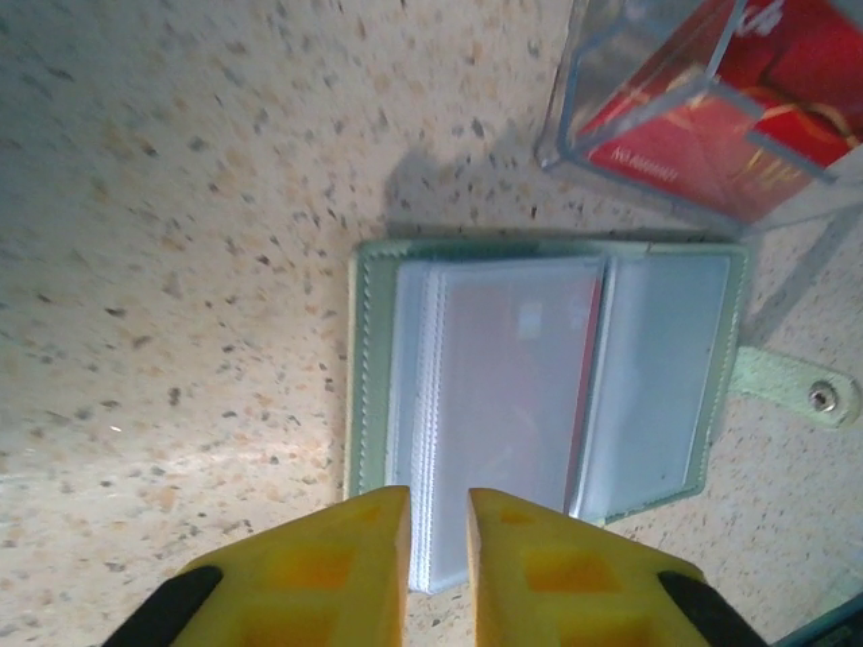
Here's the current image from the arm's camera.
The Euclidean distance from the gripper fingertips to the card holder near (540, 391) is 2.6 in.
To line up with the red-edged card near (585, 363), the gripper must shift right.
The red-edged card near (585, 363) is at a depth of 6.3 in.
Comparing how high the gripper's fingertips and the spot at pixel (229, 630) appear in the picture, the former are higher.
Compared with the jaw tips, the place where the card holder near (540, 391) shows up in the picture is higher.
